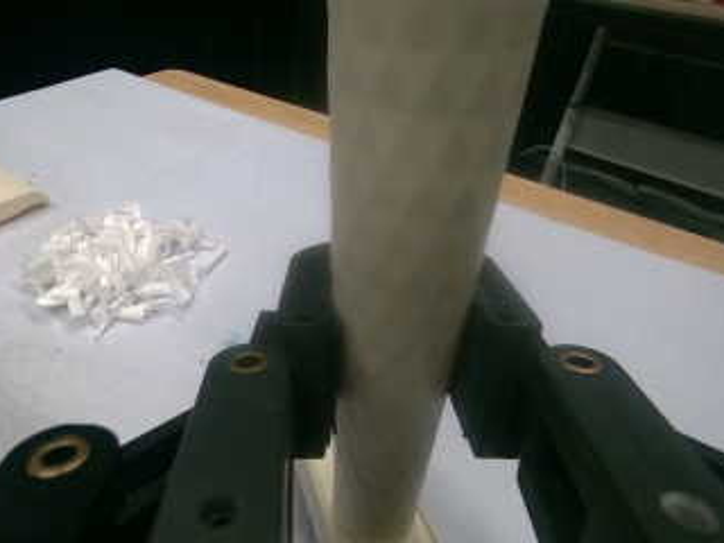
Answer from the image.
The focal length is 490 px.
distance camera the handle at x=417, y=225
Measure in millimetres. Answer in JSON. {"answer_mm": 66}
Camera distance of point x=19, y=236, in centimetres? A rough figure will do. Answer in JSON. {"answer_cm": 36}
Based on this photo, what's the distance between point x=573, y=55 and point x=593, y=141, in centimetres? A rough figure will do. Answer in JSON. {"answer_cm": 27}
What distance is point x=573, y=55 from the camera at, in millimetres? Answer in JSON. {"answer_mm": 1514}
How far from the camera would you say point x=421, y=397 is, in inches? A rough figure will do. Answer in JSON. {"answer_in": 3}
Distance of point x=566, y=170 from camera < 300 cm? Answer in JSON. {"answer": true}
